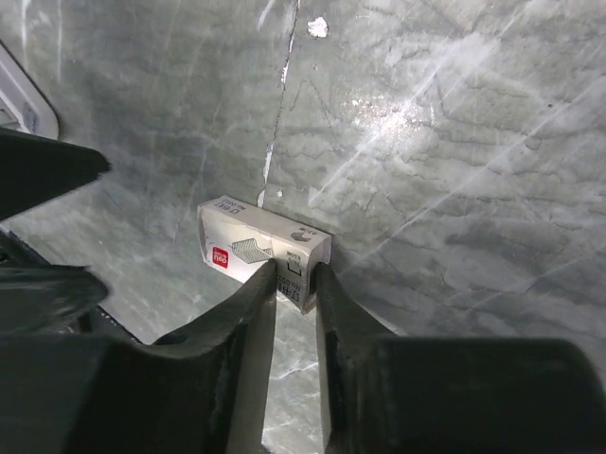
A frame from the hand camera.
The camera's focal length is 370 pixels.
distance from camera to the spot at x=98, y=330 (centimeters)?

The camera sees the spot at x=98, y=330 at a depth of 32.5 cm.

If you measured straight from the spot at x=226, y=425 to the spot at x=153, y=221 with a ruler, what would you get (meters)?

A straight line from the spot at x=226, y=425 to the spot at x=153, y=221 would be 0.164 m long.

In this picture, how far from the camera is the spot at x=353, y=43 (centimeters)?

The camera is separated from the spot at x=353, y=43 by 10.9 cm.

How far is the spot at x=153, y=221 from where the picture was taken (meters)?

The z-distance from the camera to the spot at x=153, y=221 is 0.209 m.

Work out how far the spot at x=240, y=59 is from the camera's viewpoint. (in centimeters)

Along the camera's viewing axis, the spot at x=240, y=59 is 13.2 cm out.

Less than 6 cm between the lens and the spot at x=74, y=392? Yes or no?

yes

